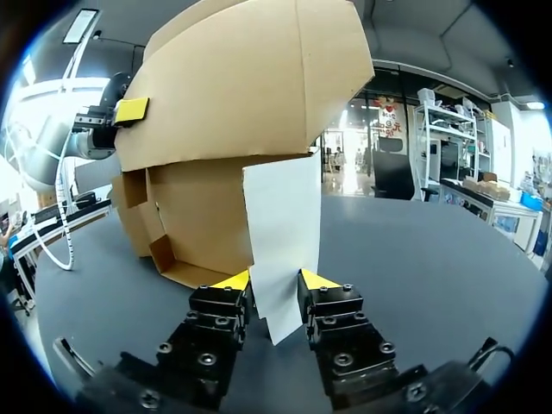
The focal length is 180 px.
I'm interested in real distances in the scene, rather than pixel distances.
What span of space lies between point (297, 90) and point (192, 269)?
0.725 ft

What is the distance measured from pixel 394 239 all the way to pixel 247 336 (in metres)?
0.262

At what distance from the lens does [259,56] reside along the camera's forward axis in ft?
0.251

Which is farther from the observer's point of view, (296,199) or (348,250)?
(348,250)

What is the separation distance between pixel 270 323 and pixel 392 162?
1.925 m

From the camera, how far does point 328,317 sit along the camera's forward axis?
0.066 meters

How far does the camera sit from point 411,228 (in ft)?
0.928

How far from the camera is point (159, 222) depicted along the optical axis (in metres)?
0.201

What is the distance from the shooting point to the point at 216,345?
50 mm

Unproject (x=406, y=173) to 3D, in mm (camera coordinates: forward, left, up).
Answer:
(1492, -1311, 339)

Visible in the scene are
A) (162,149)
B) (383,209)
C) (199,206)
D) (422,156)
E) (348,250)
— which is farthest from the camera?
(422,156)

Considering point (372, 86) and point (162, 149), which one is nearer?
point (162, 149)

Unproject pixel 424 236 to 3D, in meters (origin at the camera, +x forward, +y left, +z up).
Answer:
(0.243, -0.263, -0.053)

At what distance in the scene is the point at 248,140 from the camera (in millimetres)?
90

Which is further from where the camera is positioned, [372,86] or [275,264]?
[372,86]

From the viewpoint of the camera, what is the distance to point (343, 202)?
1.570 feet

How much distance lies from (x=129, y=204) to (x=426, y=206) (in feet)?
2.145

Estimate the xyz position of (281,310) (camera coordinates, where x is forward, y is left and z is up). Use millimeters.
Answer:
(101, -2, -65)

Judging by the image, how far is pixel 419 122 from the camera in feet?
7.040

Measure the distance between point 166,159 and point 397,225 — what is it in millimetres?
377

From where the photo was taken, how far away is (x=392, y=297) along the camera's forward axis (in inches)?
5.46

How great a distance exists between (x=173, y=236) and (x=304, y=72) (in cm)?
22.2

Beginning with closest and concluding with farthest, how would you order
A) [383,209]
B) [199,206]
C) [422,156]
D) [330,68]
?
1. [330,68]
2. [199,206]
3. [383,209]
4. [422,156]
